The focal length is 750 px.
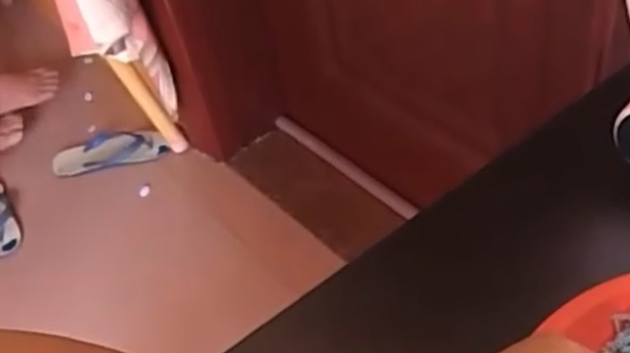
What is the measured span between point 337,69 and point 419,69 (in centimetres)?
23.0

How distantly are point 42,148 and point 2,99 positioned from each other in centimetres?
13.1

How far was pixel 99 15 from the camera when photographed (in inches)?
48.46

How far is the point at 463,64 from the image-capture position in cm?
113.4

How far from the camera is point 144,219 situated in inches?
61.59

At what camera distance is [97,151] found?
1.647 metres

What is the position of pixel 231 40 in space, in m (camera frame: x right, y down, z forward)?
(-0.180, -0.298, 1.671)

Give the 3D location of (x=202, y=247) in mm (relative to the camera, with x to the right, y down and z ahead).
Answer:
(-219, 139, 1507)

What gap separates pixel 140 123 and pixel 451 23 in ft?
2.890

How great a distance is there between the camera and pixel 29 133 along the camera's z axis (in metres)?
1.680

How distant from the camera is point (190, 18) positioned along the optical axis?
1.709m

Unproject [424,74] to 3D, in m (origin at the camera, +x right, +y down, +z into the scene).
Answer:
(0.183, -0.170, 1.240)

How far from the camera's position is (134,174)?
1610 mm

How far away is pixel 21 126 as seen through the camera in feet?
5.492

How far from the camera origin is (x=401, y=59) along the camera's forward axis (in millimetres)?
1270

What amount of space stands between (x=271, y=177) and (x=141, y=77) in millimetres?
326

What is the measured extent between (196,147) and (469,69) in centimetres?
70.7
